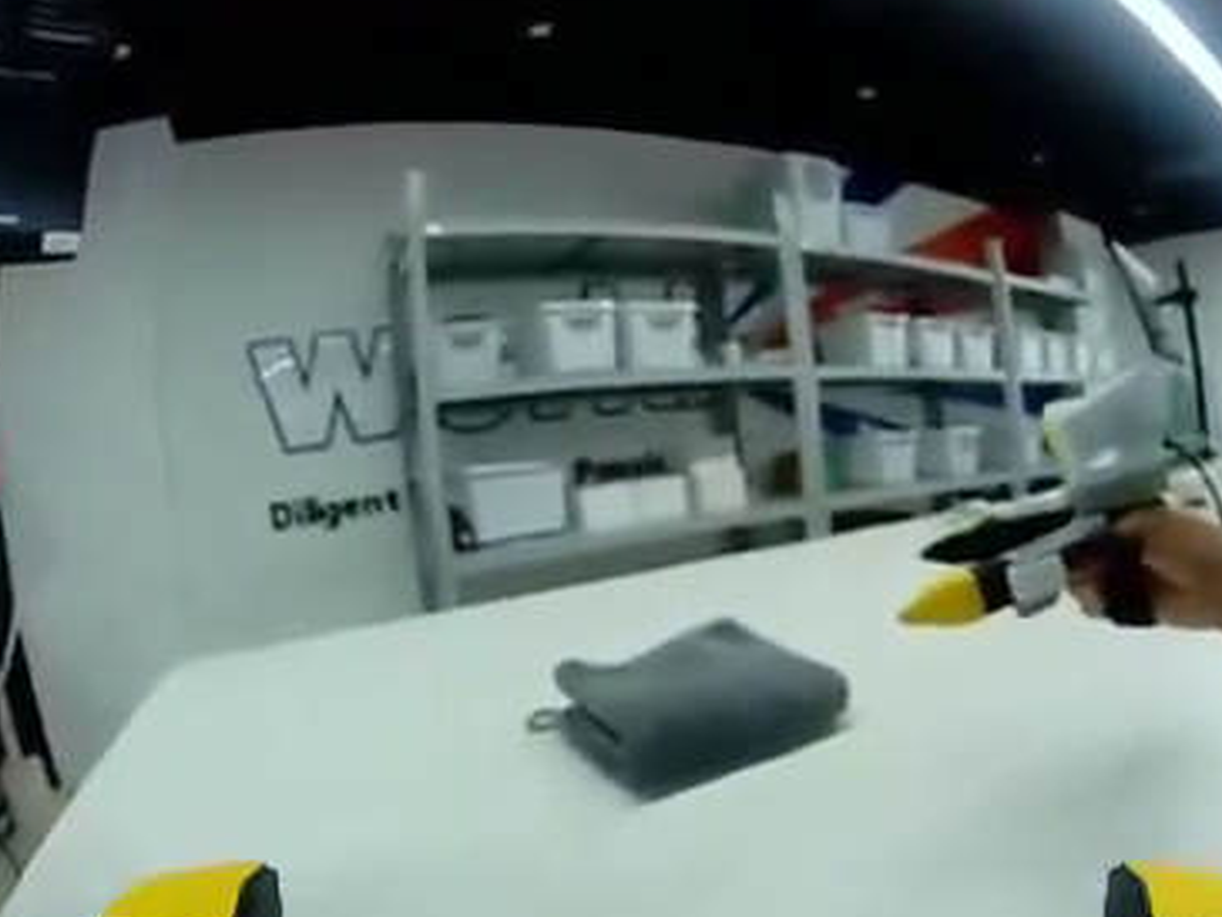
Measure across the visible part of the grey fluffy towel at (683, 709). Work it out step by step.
Actual size: about 21.5 cm
Edges: (571, 739), (834, 669)
Size in the image = sqrt((834 - 571)^2 + (739 - 669)^2) = 272 px
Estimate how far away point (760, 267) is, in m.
3.11
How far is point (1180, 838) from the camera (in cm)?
30.1
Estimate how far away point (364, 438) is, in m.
2.54
